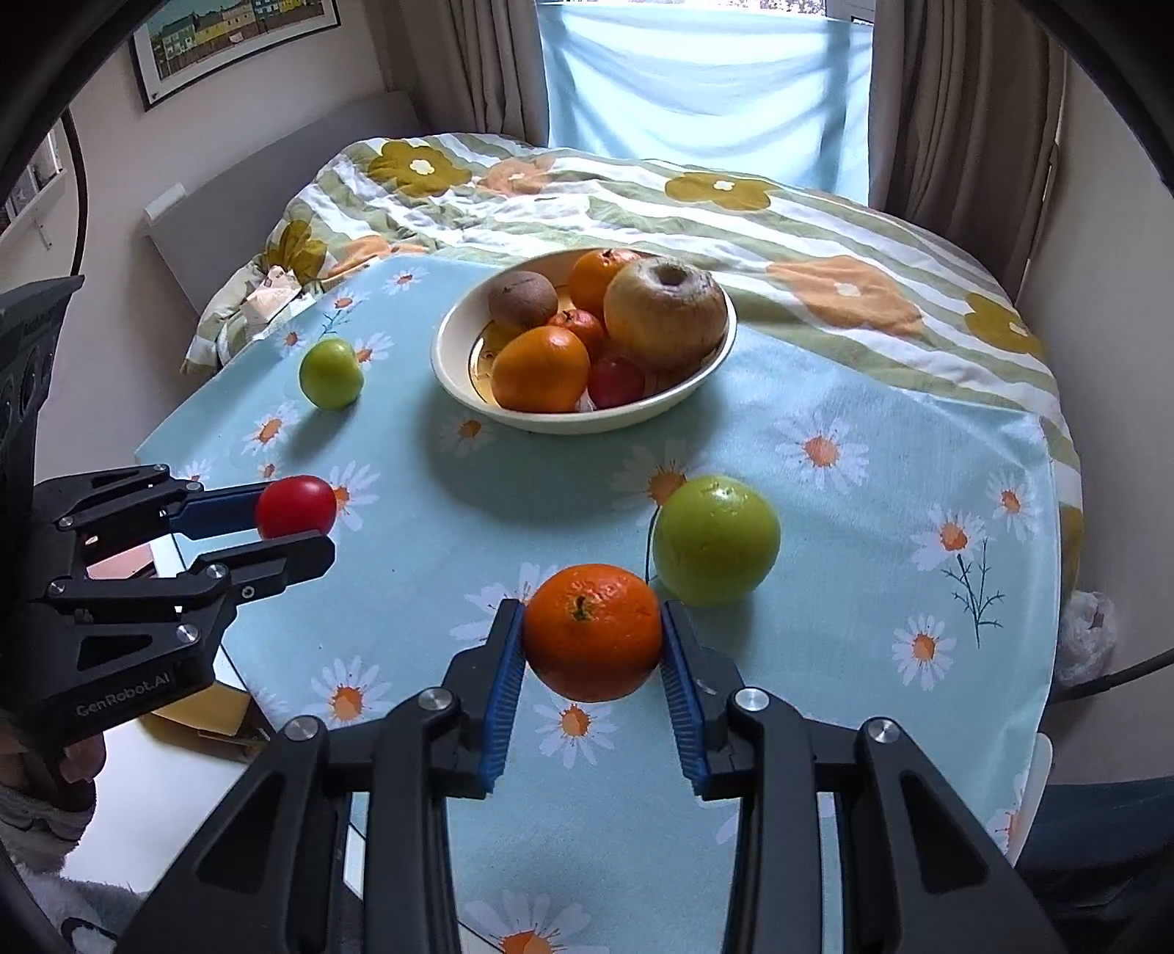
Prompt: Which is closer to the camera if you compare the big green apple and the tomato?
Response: tomato

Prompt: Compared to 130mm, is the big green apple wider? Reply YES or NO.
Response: NO

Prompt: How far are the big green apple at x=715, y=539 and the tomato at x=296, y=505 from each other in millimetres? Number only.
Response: 154

